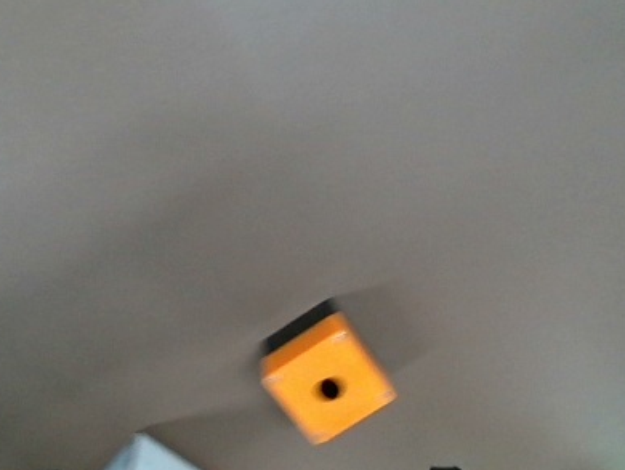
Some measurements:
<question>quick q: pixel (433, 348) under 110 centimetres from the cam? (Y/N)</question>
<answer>Y</answer>
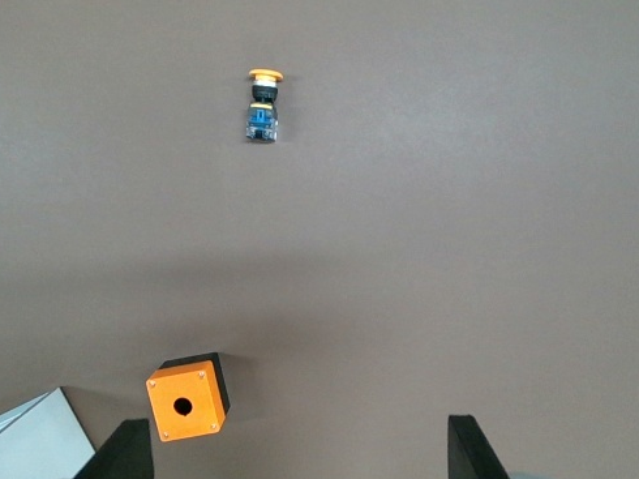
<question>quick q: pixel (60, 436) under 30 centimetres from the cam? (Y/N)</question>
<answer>N</answer>
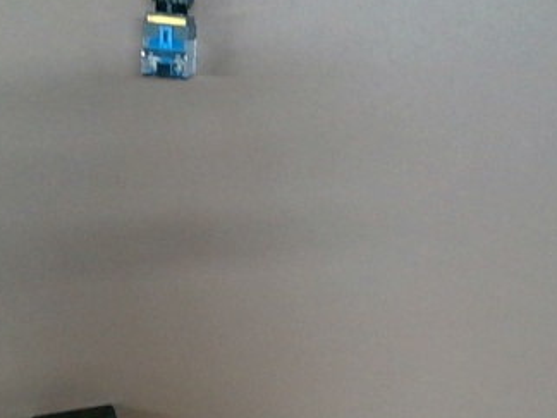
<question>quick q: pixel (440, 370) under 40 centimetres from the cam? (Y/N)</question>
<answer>N</answer>
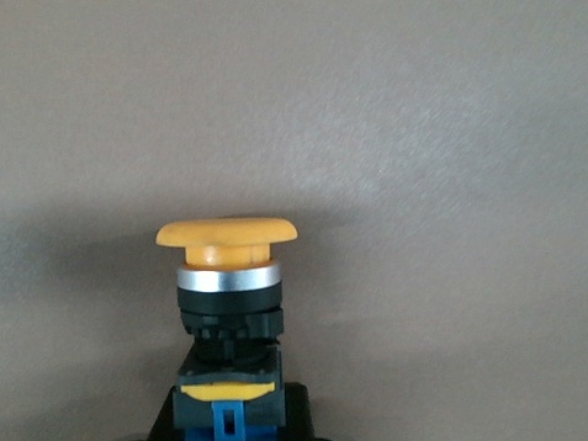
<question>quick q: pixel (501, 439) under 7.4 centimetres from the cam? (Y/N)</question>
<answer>N</answer>
